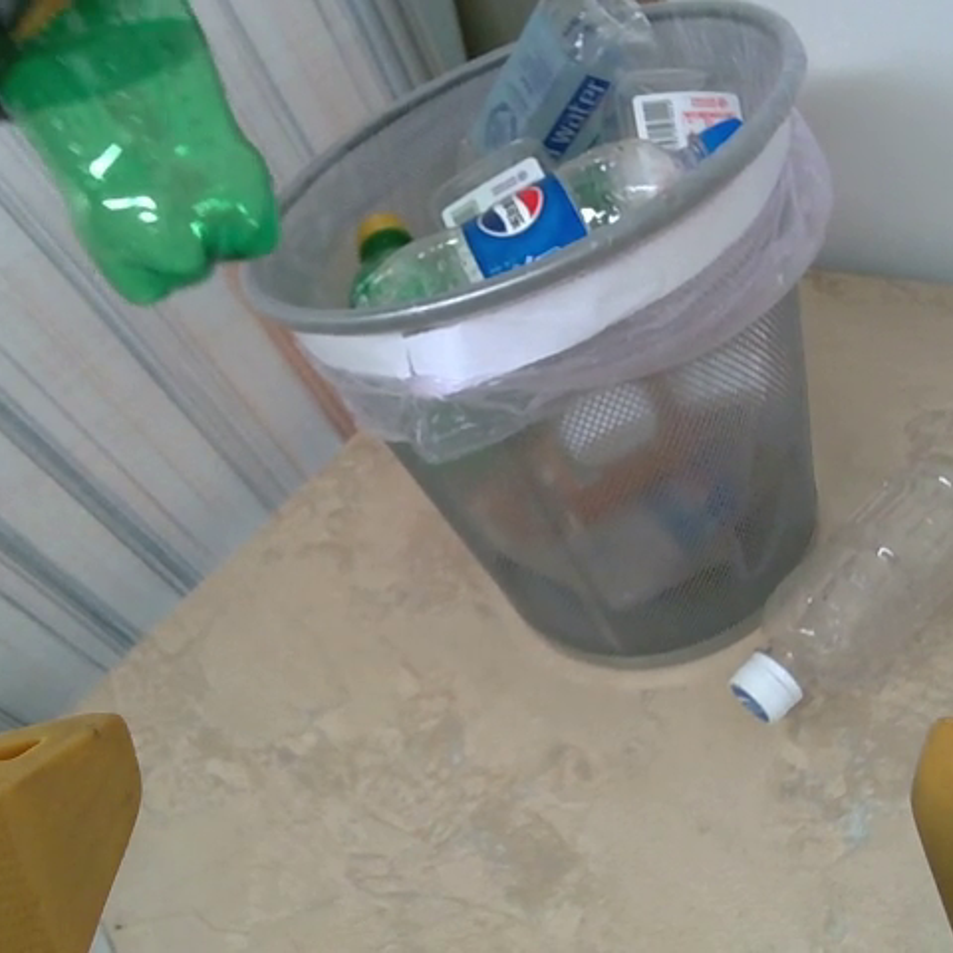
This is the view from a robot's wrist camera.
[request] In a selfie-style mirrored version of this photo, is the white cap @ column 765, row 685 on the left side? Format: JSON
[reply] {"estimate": "yes"}
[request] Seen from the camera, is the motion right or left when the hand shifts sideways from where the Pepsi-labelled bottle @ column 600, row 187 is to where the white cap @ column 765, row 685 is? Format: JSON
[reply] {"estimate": "right"}
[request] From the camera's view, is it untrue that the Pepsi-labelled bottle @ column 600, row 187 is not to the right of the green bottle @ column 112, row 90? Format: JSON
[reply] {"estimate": "yes"}
